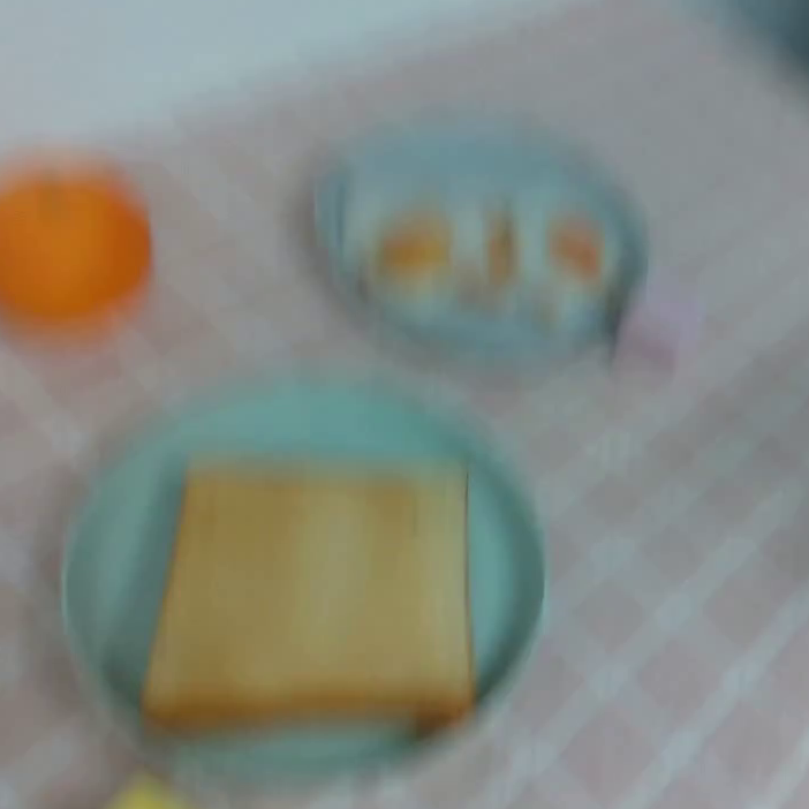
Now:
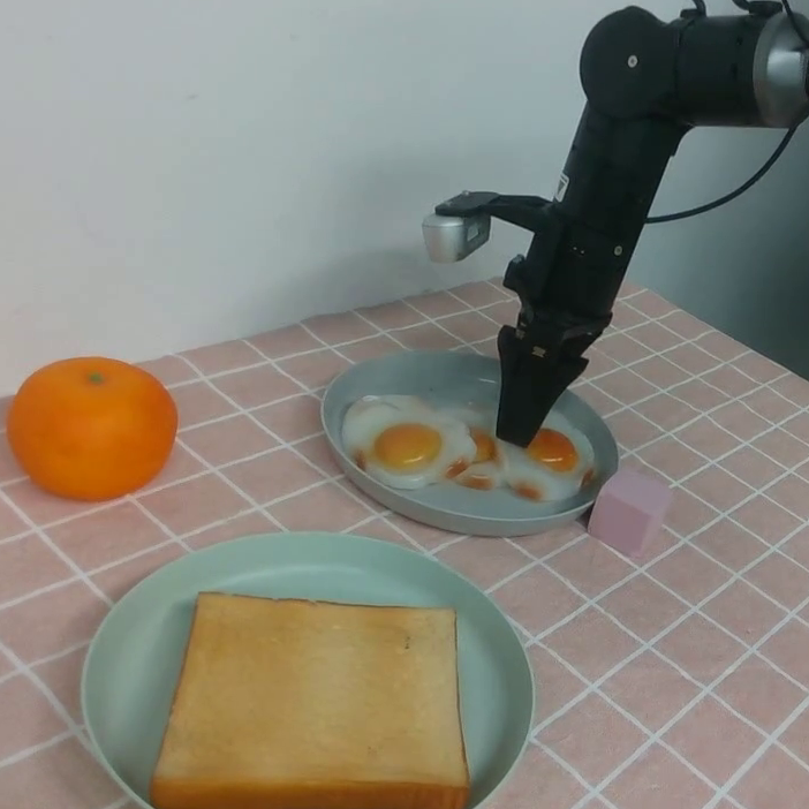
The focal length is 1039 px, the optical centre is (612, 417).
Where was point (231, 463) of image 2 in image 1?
[215, 284]
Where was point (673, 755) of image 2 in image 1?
[699, 614]
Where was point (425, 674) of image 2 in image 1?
[432, 554]
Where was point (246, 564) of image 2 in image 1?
[236, 418]
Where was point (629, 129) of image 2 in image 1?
moved
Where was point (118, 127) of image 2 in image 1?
out of view
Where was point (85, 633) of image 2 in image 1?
[66, 507]
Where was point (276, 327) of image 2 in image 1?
[261, 109]
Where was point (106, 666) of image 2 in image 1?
[90, 549]
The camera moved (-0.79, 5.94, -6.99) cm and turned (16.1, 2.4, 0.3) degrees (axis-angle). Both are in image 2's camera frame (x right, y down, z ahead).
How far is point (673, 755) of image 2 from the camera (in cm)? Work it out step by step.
In image 1: (699, 614)
Lens distortion: small
Without the rotation = (699, 614) rotated by (-16.1, -2.4, -0.3) degrees = (664, 941)
Shift in y = 941 - 755 = 186 px
Pixels from centre = 941 - 417 = 524 px
Depth = (focal length × move down - pixels from centre × move ahead) / shift = (1039 × 5.94 - 524 × (-6.99)) / 186 = (6171.66 - (-3662.76)) / 186 = 9834.42 / 186 = 52.9 cm
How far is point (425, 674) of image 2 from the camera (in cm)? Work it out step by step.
In image 1: (432, 554)
Lens distortion: small
Without the rotation = (432, 554) rotated by (-16.1, -2.4, -0.3) degrees = (371, 875)
Shift in y = 875 - 674 = 201 px
Pixels from centre = 875 - 417 = 458 px
Depth = (focal length × move down - pixels from centre × move ahead) / shift = (1039 × 5.94 - 458 × (-6.99)) / 201 = (6171.66 - (-3201.42)) / 201 = 9373.08 / 201 = 46.6 cm
